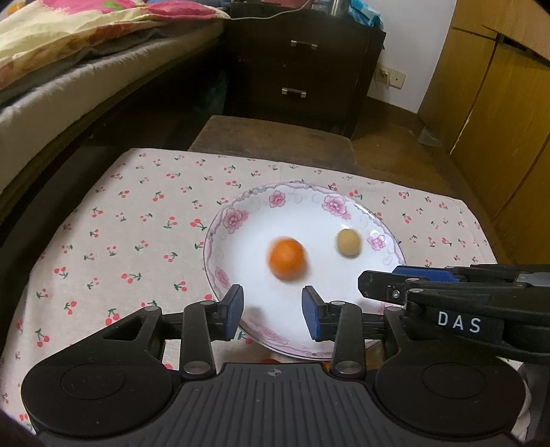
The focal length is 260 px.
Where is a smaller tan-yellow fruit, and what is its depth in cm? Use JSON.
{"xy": [348, 242], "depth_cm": 25.4}
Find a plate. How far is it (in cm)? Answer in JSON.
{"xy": [241, 220], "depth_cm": 25.0}
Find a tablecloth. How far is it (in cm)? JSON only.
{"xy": [138, 220], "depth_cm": 25.1}
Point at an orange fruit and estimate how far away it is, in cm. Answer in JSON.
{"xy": [286, 259], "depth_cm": 21.7}
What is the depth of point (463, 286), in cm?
9.3
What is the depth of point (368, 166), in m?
0.92
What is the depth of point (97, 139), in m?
0.27
